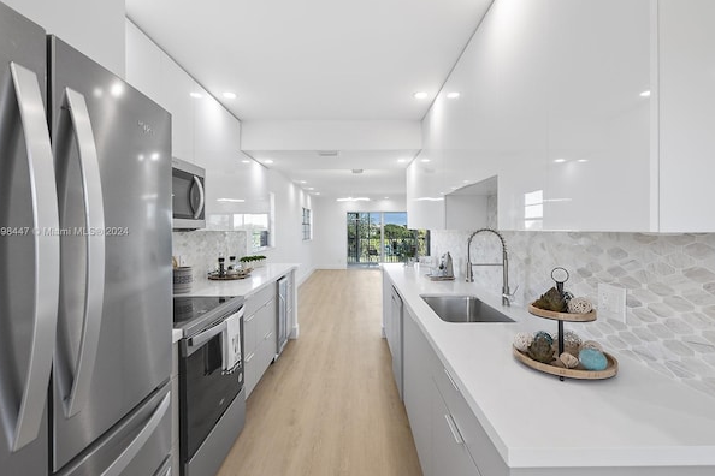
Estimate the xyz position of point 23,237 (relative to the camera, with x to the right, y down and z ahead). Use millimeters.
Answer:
(-657, -2, 703)

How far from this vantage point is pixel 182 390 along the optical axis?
1.72 meters

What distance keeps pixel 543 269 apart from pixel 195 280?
278 centimetres

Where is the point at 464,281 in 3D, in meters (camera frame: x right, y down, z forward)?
(0.93, 0.38, 3.09)

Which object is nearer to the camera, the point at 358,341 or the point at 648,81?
the point at 648,81

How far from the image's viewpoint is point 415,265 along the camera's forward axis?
4196 mm

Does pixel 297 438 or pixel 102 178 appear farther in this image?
pixel 297 438

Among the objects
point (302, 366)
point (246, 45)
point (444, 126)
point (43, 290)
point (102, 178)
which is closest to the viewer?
point (43, 290)

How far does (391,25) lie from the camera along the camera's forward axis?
2011 millimetres

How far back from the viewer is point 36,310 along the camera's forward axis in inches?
27.7

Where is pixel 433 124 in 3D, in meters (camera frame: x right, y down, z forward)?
(0.68, -1.01, 3.13)

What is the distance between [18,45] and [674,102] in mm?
1383

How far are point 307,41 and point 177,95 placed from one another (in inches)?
38.7

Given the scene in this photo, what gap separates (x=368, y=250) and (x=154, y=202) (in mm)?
10551

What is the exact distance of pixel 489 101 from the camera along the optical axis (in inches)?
69.3

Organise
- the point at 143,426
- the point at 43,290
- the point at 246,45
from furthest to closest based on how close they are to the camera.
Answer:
the point at 246,45
the point at 143,426
the point at 43,290

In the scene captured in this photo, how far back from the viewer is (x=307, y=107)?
3363 mm

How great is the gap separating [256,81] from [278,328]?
7.69ft

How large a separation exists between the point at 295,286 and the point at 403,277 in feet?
6.02

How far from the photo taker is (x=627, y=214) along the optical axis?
0.85 metres

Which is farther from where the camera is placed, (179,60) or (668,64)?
(179,60)

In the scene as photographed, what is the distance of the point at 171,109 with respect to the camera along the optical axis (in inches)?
90.6

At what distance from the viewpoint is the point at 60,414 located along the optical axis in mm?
832
